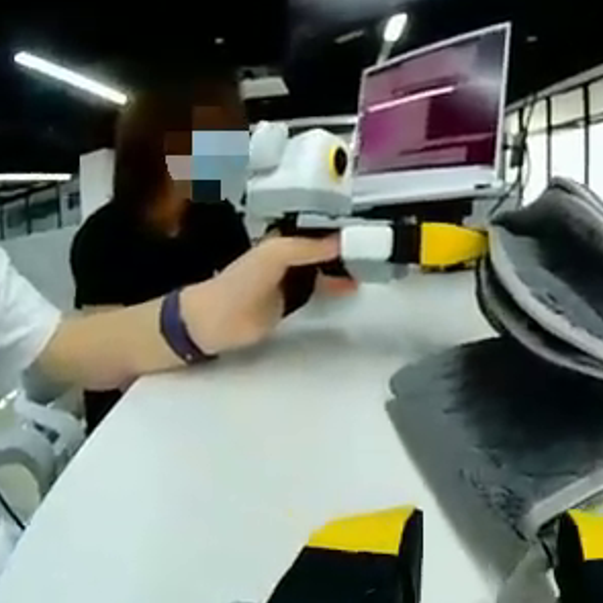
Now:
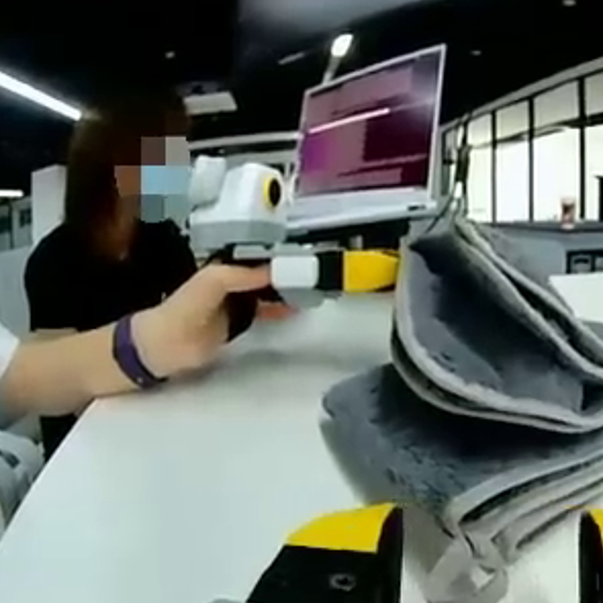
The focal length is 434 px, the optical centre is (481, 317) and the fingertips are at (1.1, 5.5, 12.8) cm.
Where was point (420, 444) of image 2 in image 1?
[499, 446]
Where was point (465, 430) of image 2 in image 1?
[552, 424]
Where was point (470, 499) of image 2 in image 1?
[553, 506]
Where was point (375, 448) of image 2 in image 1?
[446, 444]
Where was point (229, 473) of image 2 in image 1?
[284, 456]
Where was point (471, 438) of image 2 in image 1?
[556, 436]
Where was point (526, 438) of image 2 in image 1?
out of view
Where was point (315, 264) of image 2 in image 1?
[389, 235]
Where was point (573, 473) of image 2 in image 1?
out of view
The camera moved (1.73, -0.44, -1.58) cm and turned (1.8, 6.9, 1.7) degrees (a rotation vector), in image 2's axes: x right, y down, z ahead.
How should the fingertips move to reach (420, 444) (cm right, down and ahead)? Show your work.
Same point in image 1: (499, 446)
Lens distortion: too large to triangulate
Depth ≈ 18.3 cm
Right of the camera ≈ -2.7 cm
Down from the camera ≈ 5.6 cm
From the fingertips = (right, down, depth) − fingertips = (-2.7, 5.6, 18.3) − (1.1, 5.5, 12.8) = (-3.8, 0.1, 5.5) cm
Would closing now pinch that exact spot? no
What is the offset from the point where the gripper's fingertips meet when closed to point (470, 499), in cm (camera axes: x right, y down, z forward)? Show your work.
Same point in image 1: (553, 506)
Lens distortion: too large to triangulate
Depth ≈ 14.5 cm
Right of the camera ≈ -0.4 cm
Down from the camera ≈ 6.5 cm
From the fingertips = (right, down, depth) − fingertips = (-0.4, 6.5, 14.5) − (1.1, 5.5, 12.8) = (-1.5, 1.0, 1.7) cm
Would closing now pinch that exact spot? no
